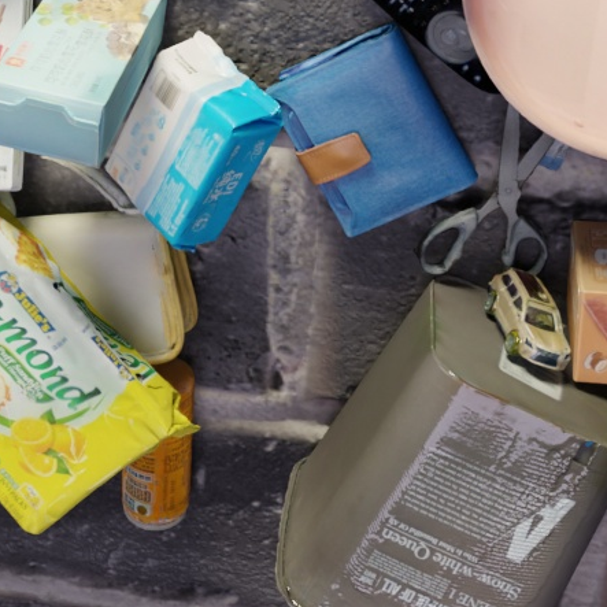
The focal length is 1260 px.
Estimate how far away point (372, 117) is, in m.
0.864
